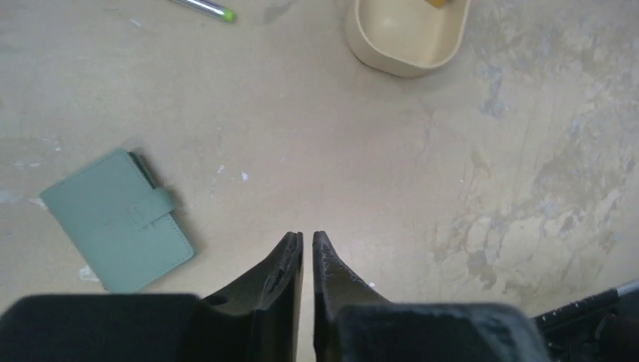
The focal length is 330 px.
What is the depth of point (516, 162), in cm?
35.7
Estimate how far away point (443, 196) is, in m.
0.340
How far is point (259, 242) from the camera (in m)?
0.301
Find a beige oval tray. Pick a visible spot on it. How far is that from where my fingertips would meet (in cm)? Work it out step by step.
Where the fingertips would meet: at (307, 239), depth ≈ 14.8 cm
Beige oval tray: at (405, 33), depth ≈ 31.8 cm
Ahead = object depth − fingertip depth = 31.8 − 14.8 = 17.0 cm
Right of the fingertips ≈ 8.7 cm
Down from the fingertips ≈ -17.3 cm
Total distance = √(ahead² + right² + down²) = √(17.0² + 8.7² + (-17.3)²) = 25.8 cm
